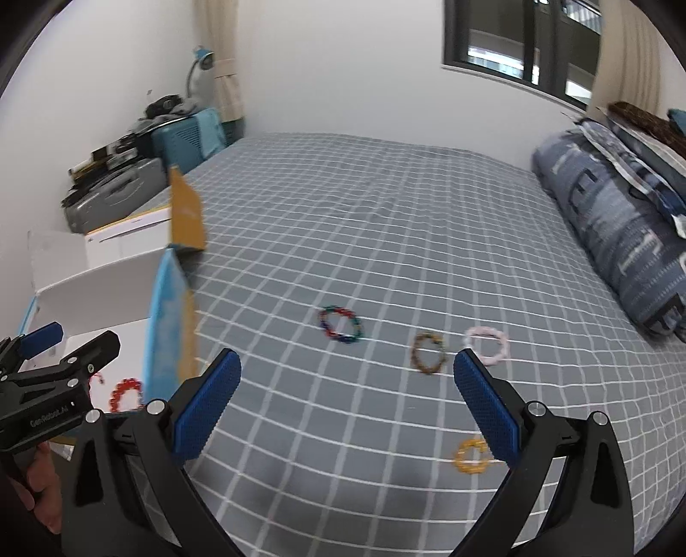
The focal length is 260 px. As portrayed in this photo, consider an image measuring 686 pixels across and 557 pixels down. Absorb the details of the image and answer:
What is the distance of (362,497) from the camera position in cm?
19.2

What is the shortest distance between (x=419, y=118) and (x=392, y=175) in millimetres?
376

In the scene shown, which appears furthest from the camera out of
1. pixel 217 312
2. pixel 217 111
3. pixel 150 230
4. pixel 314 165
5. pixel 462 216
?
pixel 217 111

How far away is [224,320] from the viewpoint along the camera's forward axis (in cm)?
35.6

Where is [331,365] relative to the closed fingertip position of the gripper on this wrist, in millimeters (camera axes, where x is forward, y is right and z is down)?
(182, -25, 70)

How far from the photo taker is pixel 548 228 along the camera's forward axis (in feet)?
2.120

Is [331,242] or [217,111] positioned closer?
[331,242]

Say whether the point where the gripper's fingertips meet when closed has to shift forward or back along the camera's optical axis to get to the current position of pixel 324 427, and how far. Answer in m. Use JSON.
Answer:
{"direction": "forward", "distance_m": 0.122}

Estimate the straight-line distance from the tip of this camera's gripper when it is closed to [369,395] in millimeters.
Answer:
182

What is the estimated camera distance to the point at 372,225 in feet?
1.965

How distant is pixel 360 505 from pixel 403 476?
54mm

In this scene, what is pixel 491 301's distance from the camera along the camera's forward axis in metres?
0.412

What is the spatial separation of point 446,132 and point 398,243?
745 millimetres

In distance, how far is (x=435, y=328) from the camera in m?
0.363

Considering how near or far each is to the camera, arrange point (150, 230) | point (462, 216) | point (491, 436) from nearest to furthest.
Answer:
point (491, 436)
point (150, 230)
point (462, 216)

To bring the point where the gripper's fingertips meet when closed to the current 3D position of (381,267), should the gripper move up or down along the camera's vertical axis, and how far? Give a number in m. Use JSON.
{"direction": "up", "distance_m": 0.057}

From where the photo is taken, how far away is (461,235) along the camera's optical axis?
0.589 meters

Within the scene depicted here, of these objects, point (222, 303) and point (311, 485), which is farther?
point (222, 303)

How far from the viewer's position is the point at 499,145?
90.1cm

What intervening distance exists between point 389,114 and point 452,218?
640 mm

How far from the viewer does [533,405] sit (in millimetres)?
63

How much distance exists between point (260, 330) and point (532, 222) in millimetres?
792

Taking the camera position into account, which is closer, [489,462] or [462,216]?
[489,462]

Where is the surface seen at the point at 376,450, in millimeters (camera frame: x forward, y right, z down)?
(232, 27, 178)

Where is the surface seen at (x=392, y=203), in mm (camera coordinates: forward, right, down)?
(692, 113, -204)

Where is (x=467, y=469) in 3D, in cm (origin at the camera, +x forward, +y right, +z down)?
(20.6, 12.4, 20.4)

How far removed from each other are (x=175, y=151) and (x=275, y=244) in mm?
802
